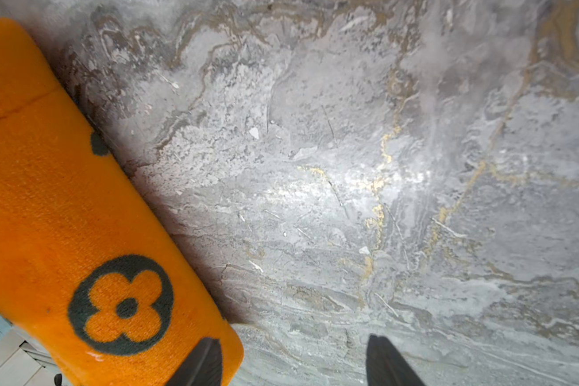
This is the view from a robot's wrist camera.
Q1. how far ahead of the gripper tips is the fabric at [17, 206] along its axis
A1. It's 65 mm.

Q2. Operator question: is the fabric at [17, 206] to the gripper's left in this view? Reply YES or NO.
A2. YES.

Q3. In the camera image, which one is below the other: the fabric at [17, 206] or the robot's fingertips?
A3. The robot's fingertips appear below the fabric at [17, 206] in the camera image.

